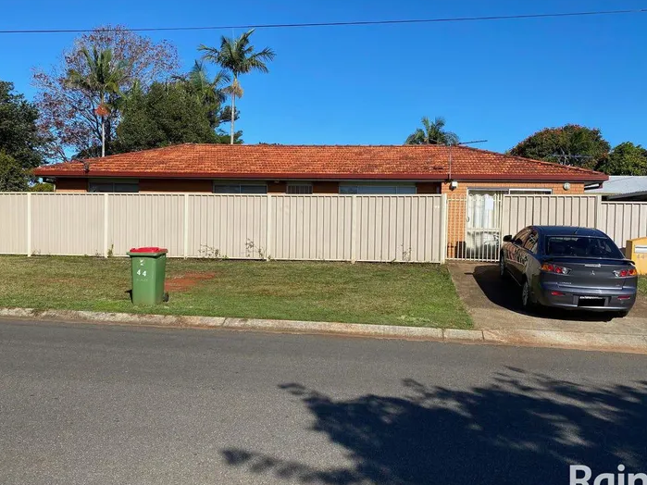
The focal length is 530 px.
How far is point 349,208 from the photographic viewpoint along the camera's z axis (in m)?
14.5

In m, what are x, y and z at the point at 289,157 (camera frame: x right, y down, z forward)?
(-1.29, -3.19, 20.11)

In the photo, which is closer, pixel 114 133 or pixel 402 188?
pixel 402 188

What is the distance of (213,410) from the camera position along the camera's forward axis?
14.8 feet

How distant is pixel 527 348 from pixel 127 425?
16.9 feet

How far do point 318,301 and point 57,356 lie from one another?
186 inches

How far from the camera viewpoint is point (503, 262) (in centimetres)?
1219

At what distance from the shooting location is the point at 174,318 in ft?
27.3

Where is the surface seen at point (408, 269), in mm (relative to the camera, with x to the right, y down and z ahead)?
(2156, 692, 13484)

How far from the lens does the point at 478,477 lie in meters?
3.42

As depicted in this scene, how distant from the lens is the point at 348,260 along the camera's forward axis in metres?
14.6

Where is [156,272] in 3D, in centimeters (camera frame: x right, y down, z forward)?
(-284, 51, 911)

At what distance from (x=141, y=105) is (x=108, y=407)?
32.0m

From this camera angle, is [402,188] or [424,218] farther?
[402,188]

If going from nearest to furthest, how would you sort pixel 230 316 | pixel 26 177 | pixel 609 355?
pixel 609 355, pixel 230 316, pixel 26 177

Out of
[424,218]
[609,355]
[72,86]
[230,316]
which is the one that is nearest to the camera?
[609,355]

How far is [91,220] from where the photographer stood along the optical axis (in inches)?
603

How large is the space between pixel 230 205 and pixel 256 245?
135cm

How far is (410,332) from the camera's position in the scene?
7.72m

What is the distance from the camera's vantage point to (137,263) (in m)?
9.10

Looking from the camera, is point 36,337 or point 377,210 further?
point 377,210

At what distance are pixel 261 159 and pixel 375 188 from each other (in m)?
4.56

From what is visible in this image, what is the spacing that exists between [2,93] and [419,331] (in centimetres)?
3032
